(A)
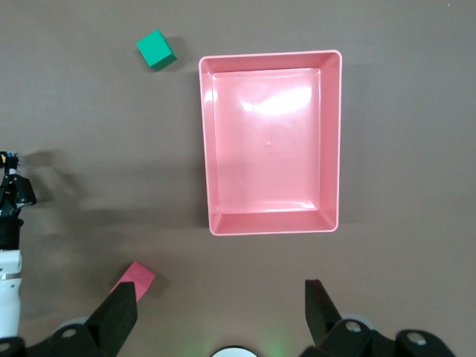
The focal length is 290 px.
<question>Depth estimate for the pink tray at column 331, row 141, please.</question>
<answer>53.0 cm</answer>
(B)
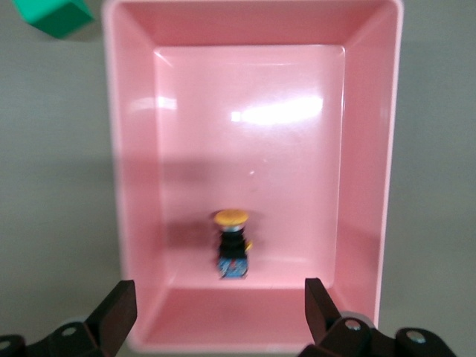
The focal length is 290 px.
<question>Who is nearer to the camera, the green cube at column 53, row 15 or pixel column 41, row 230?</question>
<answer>The green cube at column 53, row 15</answer>
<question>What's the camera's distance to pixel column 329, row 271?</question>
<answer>36.3 cm</answer>
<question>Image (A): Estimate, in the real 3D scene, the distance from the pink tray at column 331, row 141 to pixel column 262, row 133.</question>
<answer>14.1 cm</answer>
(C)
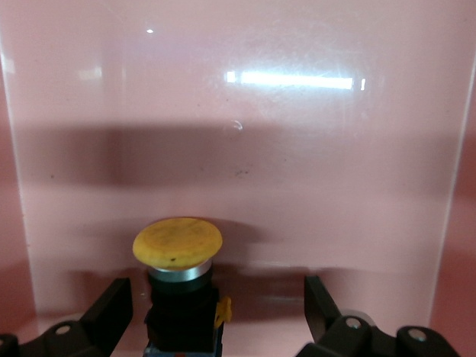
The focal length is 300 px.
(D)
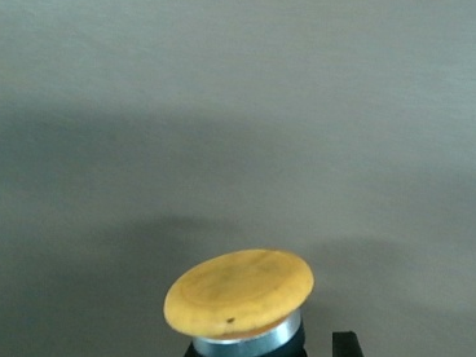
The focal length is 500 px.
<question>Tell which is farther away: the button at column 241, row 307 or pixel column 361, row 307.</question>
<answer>Pixel column 361, row 307</answer>
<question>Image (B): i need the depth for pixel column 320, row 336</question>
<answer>12.0 cm</answer>
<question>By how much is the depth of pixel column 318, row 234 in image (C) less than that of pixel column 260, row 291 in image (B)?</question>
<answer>22.5 cm</answer>
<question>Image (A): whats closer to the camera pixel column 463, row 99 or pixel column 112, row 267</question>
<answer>Pixel column 463, row 99</answer>
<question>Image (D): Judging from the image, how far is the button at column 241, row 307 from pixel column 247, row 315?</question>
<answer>0.3 cm</answer>
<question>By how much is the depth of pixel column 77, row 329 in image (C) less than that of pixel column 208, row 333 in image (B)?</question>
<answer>19.4 cm</answer>
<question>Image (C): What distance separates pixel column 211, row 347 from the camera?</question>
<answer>13.6 cm</answer>
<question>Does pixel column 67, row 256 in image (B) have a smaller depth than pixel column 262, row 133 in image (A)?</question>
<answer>Yes</answer>
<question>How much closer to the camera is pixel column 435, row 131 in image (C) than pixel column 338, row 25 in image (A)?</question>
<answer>41.3 cm</answer>
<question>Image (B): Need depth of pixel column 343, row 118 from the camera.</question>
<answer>32.5 cm</answer>
